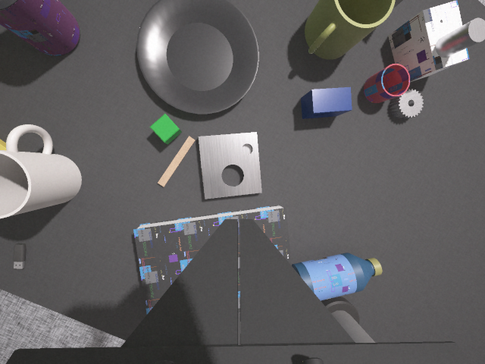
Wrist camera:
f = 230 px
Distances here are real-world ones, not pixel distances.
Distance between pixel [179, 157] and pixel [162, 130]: 0.05 meters
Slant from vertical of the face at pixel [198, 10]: 69 degrees
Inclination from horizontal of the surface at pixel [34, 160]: 90 degrees
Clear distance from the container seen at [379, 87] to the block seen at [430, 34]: 0.02 meters
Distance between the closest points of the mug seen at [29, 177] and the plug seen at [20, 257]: 0.07 meters
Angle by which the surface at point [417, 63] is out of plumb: 0 degrees
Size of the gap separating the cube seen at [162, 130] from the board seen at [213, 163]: 0.03 meters
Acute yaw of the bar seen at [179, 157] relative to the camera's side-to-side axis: 56 degrees
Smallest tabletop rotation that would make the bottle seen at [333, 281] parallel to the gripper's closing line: 8 degrees
